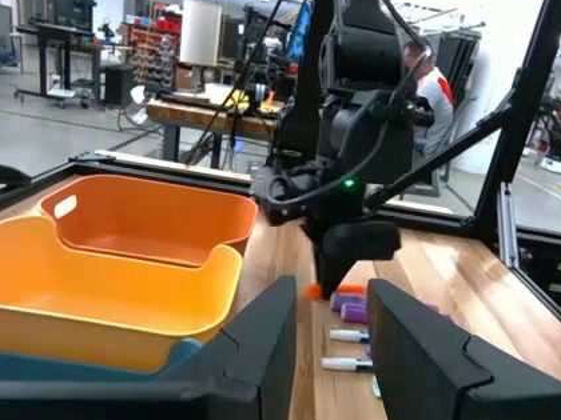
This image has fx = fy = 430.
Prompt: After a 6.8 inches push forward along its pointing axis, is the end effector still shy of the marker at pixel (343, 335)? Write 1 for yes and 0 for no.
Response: 1

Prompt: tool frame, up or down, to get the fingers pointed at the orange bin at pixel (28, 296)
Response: down

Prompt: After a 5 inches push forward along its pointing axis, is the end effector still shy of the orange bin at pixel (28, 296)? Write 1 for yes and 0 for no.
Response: 1

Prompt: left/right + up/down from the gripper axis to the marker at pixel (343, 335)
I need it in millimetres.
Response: 33 millimetres right / 206 millimetres down

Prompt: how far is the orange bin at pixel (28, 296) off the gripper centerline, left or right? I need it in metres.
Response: 0.266 metres left

